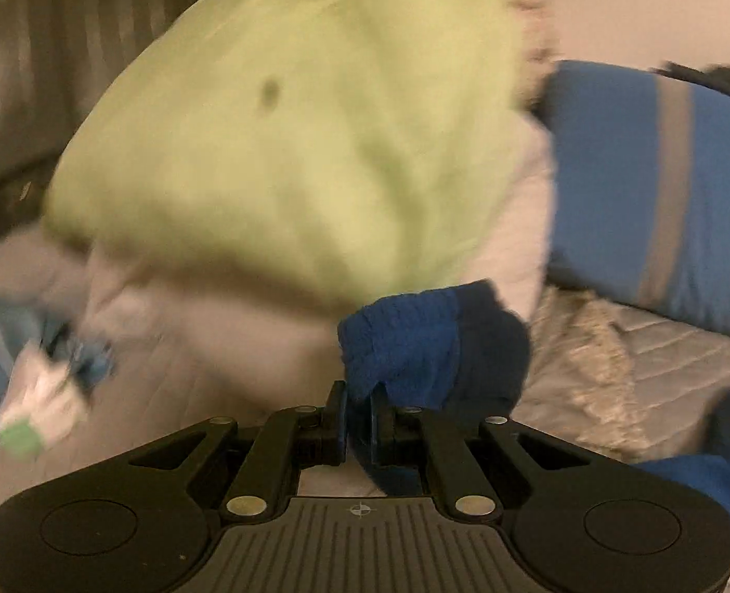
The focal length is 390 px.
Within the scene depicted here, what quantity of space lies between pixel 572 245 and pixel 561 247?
0.60 inches

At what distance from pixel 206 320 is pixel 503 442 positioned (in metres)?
0.27

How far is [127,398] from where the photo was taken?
38.0 centimetres

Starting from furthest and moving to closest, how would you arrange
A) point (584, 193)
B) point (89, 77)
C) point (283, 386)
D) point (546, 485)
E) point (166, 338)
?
point (89, 77), point (584, 193), point (166, 338), point (283, 386), point (546, 485)

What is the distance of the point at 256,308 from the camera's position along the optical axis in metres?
0.27

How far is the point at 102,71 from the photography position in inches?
28.62

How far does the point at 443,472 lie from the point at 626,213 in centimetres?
45.7

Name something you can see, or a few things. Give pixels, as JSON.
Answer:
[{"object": "lime green blanket", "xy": [301, 123]}]

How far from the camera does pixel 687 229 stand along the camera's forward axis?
34.5 centimetres

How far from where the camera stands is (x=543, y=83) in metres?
0.42

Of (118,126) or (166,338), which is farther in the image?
(166,338)

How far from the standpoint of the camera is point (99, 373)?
39.6 cm

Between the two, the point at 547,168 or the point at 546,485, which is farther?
the point at 547,168

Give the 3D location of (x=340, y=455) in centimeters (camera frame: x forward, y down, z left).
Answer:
(9.8, 4.3, 0.7)

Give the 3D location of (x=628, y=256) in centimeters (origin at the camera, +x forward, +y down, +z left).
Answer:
(39.6, -5.1, -32.6)

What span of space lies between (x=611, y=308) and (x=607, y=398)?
0.15m

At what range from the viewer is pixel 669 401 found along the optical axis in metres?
0.33

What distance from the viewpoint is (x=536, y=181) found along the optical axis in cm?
39.1
